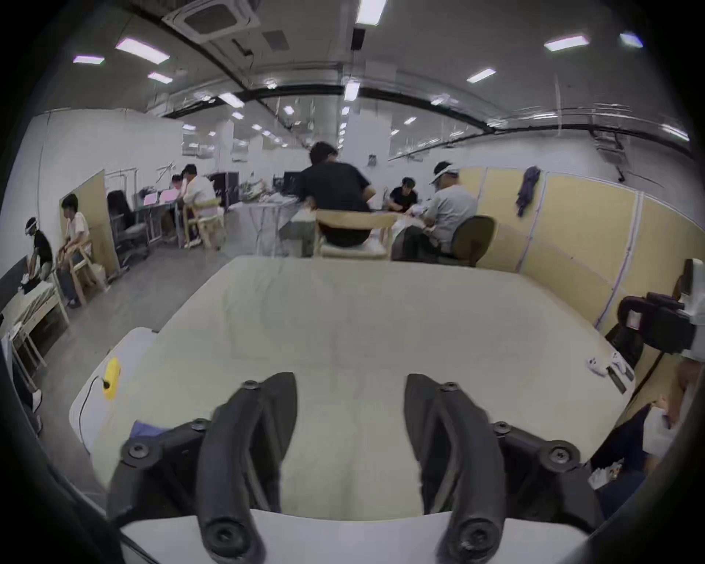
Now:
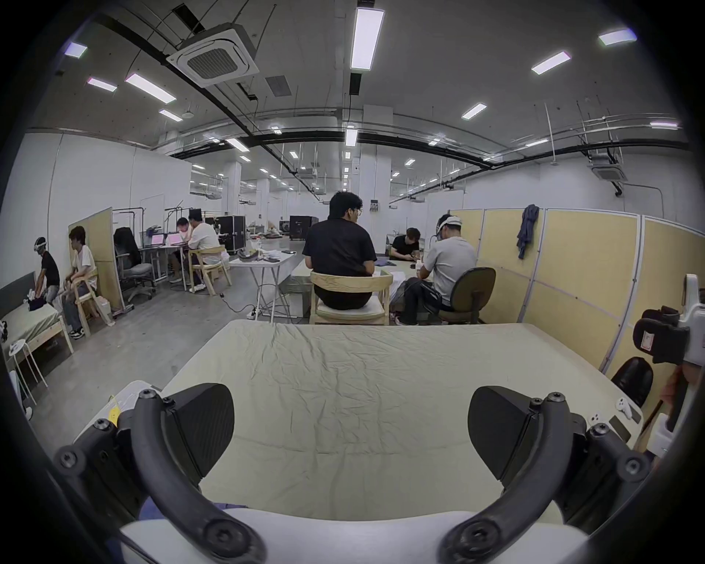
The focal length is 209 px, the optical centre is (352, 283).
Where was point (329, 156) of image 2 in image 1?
[326, 111]
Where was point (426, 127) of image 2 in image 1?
[430, 86]
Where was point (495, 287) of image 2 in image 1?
[494, 239]
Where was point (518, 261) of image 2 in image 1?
[516, 219]
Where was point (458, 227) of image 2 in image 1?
[457, 176]
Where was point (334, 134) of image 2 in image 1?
[333, 88]
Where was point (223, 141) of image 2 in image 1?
[215, 98]
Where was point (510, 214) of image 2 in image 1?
[511, 173]
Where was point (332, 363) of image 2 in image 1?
[341, 289]
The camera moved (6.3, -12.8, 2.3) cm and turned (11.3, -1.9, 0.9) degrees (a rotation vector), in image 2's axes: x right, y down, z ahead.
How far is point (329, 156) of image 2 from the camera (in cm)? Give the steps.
Match in image 1: (326, 111)
Lens distortion: too large to triangulate
Depth ≈ 679.3 cm
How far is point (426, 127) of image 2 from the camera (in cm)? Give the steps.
Match in image 1: (430, 86)
Lens distortion: too large to triangulate
Depth ≈ 587.5 cm
